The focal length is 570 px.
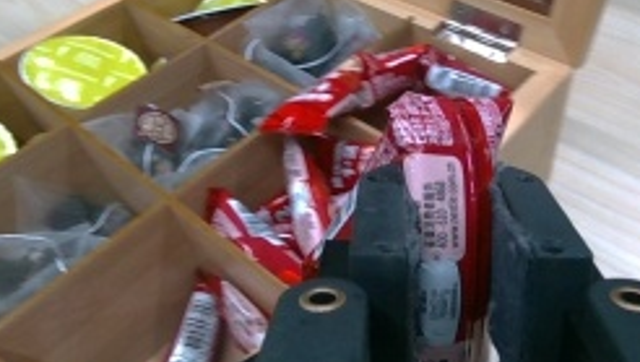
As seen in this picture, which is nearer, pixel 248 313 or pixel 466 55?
pixel 248 313

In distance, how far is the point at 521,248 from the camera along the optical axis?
0.239 ft

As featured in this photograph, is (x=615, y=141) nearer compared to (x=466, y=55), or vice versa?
(x=466, y=55)

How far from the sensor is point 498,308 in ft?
0.275

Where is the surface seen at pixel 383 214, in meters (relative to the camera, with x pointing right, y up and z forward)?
(0.009, -0.005, 0.081)

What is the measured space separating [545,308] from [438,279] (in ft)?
0.067

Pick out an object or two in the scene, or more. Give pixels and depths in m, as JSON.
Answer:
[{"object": "red packet", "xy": [438, 212], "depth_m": 0.088}]

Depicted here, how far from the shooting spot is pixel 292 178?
20.8cm

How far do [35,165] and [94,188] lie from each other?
0.025 meters

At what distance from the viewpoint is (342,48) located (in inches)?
11.01

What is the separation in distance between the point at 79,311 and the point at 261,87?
0.110 m

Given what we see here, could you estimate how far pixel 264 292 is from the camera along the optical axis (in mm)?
188

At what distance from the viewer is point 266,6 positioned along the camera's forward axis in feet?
0.925

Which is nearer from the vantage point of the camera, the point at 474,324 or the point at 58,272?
the point at 474,324

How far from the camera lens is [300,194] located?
20.2cm

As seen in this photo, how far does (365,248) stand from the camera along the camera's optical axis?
0.073 meters

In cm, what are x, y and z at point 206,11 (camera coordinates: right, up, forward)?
(-5.4, 8.3, 28.4)

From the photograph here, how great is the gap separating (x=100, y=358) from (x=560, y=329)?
19.0cm
